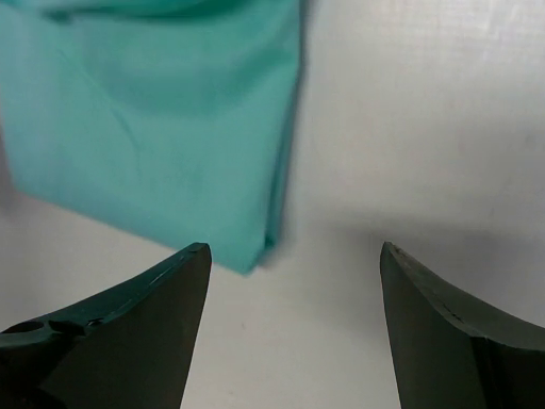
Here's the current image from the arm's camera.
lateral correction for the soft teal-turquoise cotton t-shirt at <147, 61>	left 102 mm
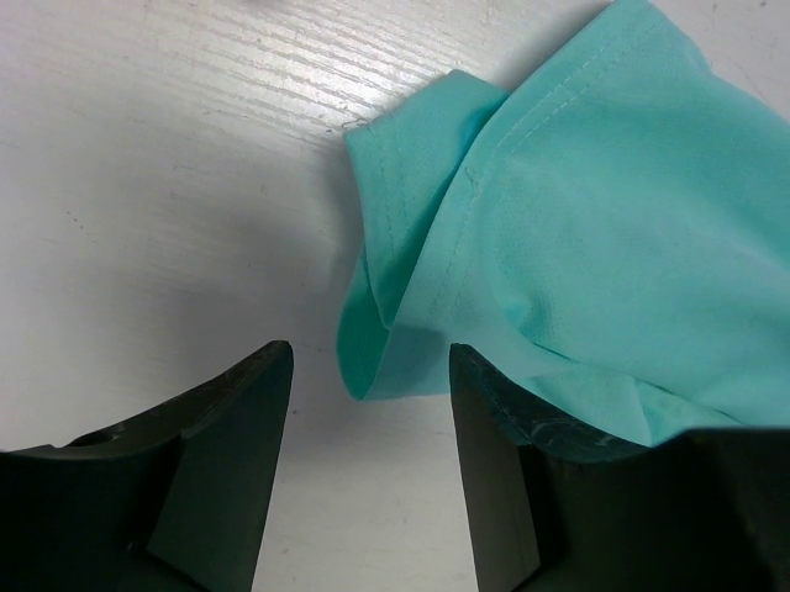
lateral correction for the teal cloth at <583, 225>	right 76 mm
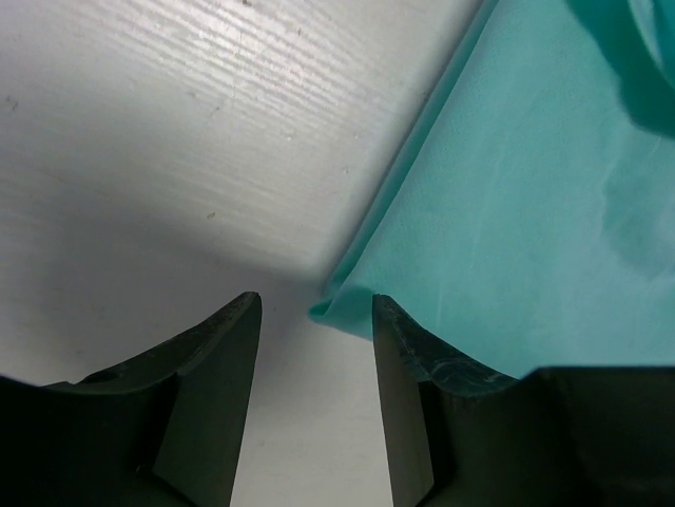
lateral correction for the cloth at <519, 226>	right 97 mm
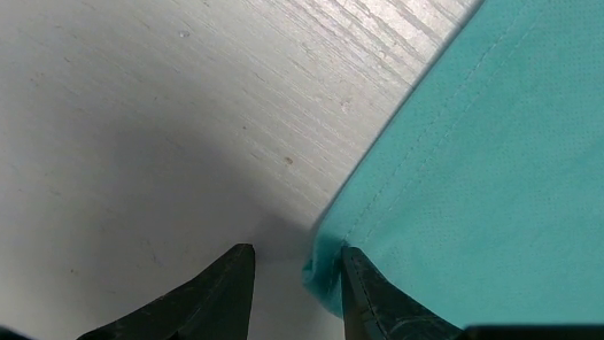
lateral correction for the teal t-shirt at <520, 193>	right 78 mm
